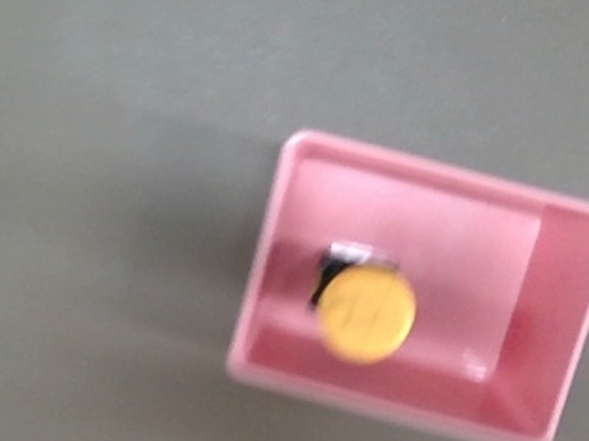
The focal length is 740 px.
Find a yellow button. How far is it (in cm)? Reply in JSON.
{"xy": [362, 313], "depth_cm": 30.5}
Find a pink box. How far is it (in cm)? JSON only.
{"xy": [565, 307], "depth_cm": 33.4}
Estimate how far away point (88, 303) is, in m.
0.395
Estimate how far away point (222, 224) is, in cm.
38.4
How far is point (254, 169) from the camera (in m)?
0.379
